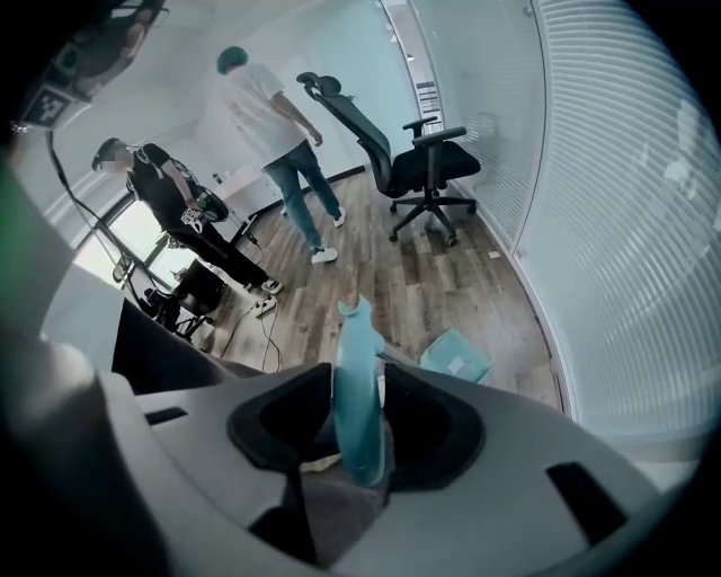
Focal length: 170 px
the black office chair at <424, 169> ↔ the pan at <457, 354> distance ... 92.4 cm
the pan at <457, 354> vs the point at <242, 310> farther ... The point at <242, 310>
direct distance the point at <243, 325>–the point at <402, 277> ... 135.0 cm
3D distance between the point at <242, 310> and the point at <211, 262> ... 54.6 cm
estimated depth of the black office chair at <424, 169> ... 76.3 cm
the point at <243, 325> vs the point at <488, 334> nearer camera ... The point at <488, 334>
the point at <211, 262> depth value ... 126.4 cm
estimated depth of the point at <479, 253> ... 89.3 cm
